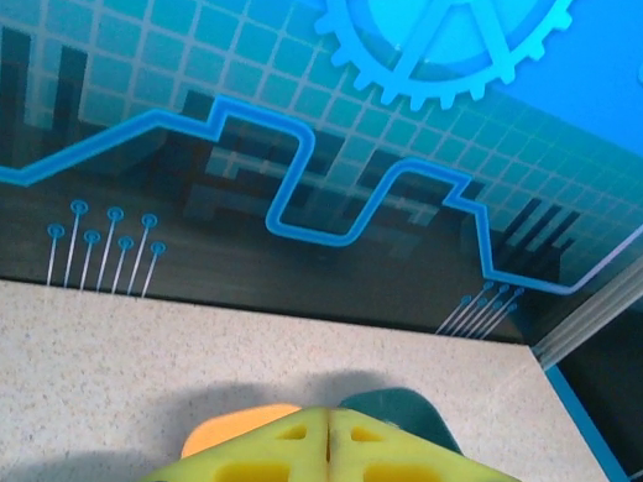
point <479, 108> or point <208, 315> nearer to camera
Point <479, 108>

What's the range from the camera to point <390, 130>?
54.3 cm

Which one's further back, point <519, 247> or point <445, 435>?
Point <519, 247>

